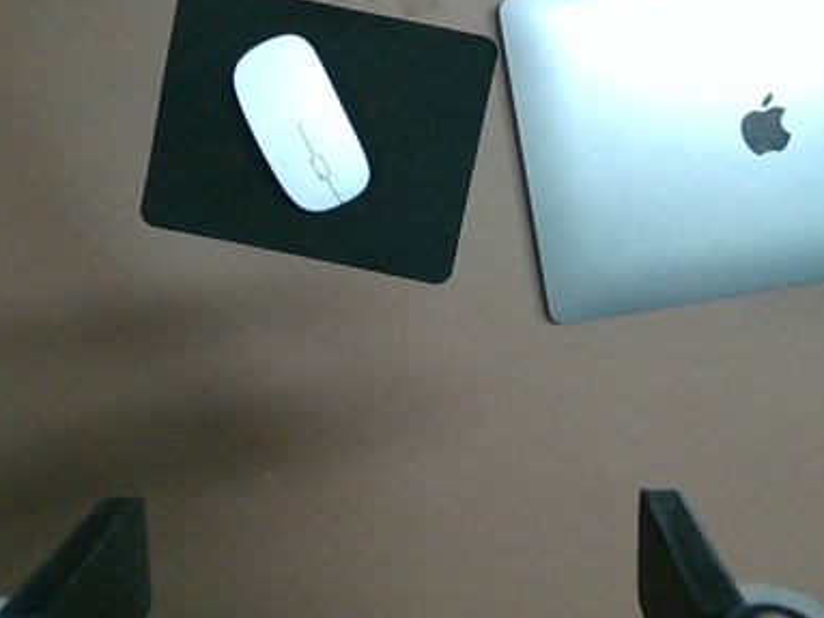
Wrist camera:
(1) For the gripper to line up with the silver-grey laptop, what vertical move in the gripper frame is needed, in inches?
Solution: 3.2 in up
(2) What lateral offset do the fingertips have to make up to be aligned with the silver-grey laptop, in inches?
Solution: 8.5 in right
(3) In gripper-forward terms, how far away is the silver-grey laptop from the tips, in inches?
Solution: 14.4 in
